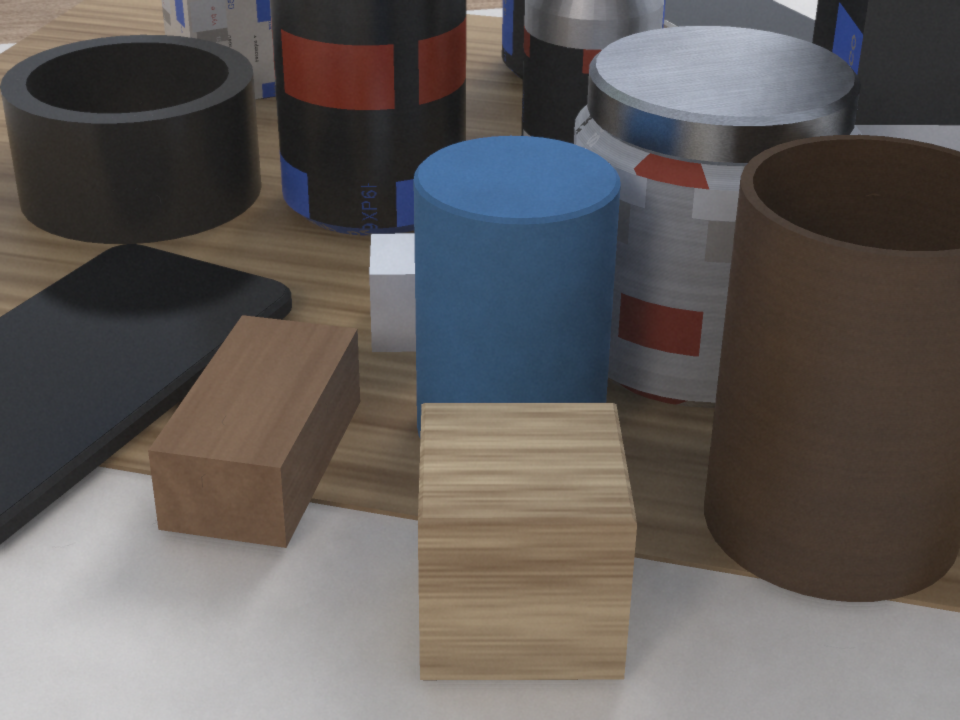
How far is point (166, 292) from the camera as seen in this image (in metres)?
0.500

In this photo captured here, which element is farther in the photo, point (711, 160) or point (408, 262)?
point (408, 262)

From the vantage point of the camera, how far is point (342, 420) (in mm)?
439

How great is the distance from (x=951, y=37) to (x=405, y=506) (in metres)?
0.221

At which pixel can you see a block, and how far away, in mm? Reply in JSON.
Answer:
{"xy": [256, 431], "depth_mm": 397}

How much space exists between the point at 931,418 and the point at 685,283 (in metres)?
0.098

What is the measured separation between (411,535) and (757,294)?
118mm

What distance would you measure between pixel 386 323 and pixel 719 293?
0.112m

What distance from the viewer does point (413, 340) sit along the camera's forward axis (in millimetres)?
482

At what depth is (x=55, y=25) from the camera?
2.483 ft

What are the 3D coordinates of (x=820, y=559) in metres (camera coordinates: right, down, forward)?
(0.087, 0.051, 0.375)

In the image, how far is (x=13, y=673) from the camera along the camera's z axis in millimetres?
357

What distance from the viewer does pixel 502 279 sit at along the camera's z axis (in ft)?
1.273

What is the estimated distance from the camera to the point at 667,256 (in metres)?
0.427

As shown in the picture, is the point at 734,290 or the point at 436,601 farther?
the point at 734,290

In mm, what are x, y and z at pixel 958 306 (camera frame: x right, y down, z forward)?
(109, -12, 336)

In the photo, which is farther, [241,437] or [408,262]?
[408,262]

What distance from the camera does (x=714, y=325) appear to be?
435mm
